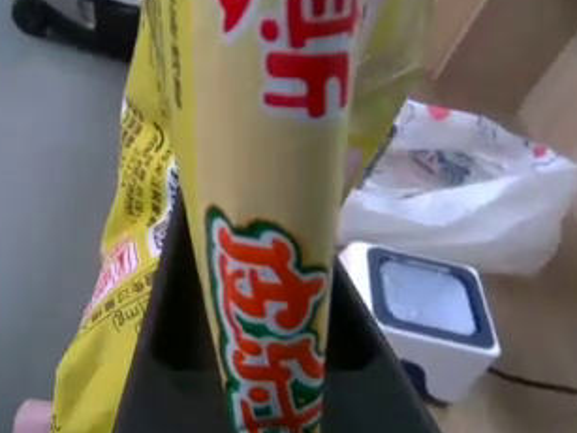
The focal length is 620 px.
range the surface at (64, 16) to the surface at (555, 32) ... 152 cm
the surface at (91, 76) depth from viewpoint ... 196 cm
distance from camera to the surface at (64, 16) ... 192 cm
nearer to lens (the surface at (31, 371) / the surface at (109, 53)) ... the surface at (31, 371)
